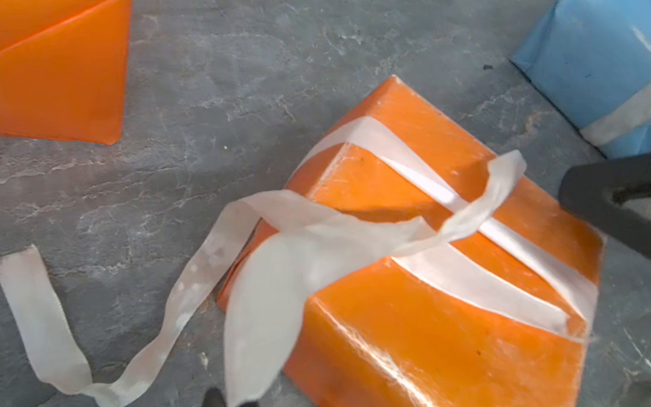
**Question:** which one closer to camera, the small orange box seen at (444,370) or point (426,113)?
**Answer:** the small orange box seen at (444,370)

